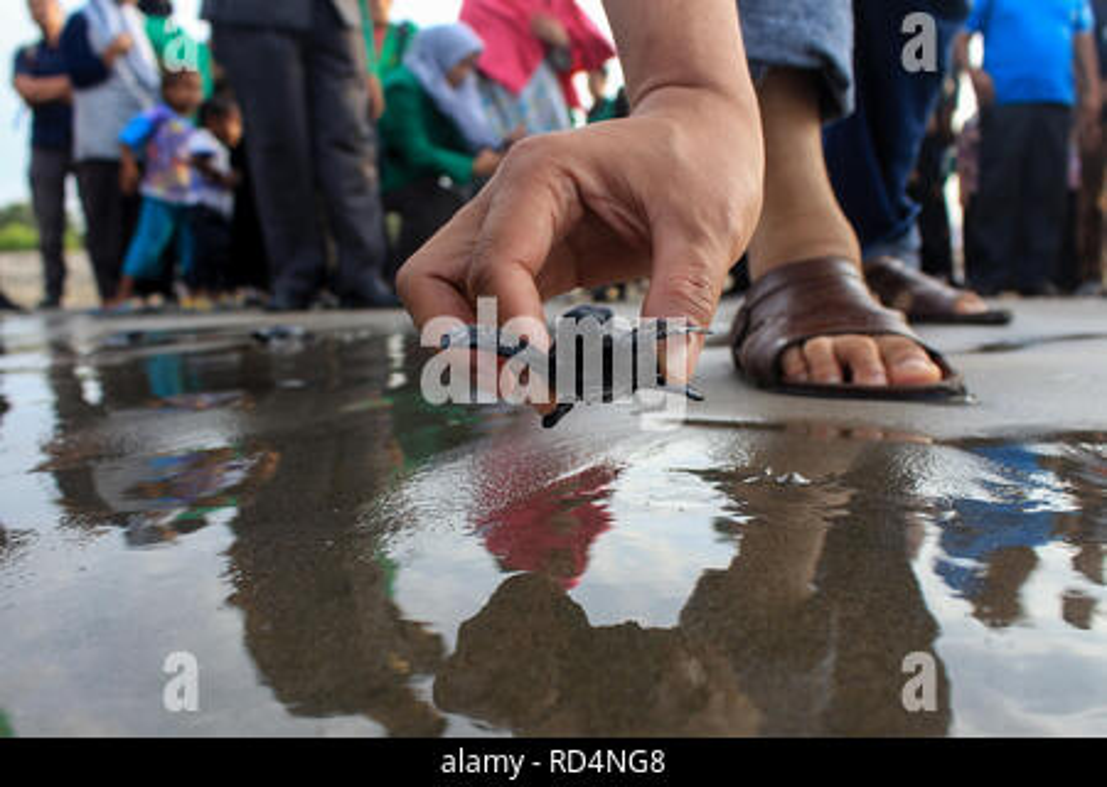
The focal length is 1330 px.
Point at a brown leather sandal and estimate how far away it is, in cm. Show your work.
Location: (822, 316)
Endpoints: (744, 306), (960, 377)
Apparent span = √((960 − 744)² + (377 − 306)²) = 227 px
Actual span ≈ 12.5 cm
Distance from the camera = focal length × actual span / apparent span = 1330 × 12.5 / 227 = 73.2 cm
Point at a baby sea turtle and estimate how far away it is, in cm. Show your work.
Location: (584, 379)
Endpoints: (441, 345), (702, 394)
Apparent span = √((702 − 441)² + (394 − 345)²) = 266 px
Actual span ≈ 9.0 cm
Distance from the camera = focal length × actual span / apparent span = 1330 × 9.0 / 266 = 45.0 cm
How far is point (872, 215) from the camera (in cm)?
99.9
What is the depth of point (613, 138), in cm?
47.9
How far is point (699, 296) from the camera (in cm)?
45.8
